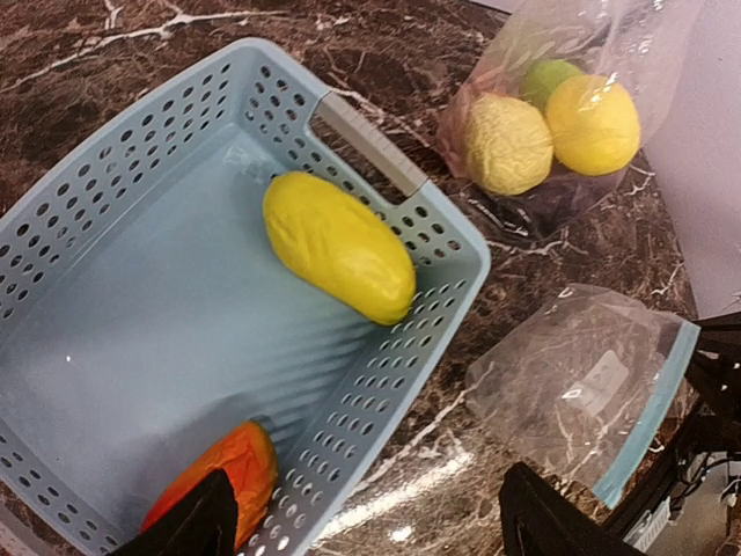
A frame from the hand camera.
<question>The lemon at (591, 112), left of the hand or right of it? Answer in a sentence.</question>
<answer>With the gripper as reference, the lemon at (591, 112) sits to the right.</answer>
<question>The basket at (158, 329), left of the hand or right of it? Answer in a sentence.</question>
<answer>With the gripper as reference, the basket at (158, 329) sits to the left.</answer>
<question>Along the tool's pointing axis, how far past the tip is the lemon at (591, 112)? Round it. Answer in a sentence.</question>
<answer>The lemon at (591, 112) lies ahead of the gripper tips, along the gripper axis, by 19 centimeters.</answer>
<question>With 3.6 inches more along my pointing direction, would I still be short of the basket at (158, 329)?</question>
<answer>yes</answer>
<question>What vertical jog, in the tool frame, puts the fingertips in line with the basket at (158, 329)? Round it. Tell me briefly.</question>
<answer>It's 3 centimeters down.</answer>
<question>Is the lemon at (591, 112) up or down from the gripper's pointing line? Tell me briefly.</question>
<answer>The gripper should go up.</answer>
